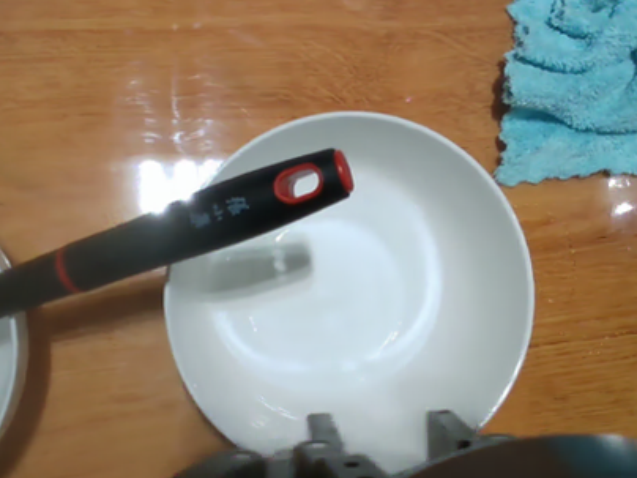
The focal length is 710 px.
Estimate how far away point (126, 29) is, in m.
0.430
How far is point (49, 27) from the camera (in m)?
0.427
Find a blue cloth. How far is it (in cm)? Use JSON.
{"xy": [629, 67], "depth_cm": 43.5}
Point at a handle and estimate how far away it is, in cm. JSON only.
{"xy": [246, 205], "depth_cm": 27.7}
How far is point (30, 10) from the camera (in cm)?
42.6
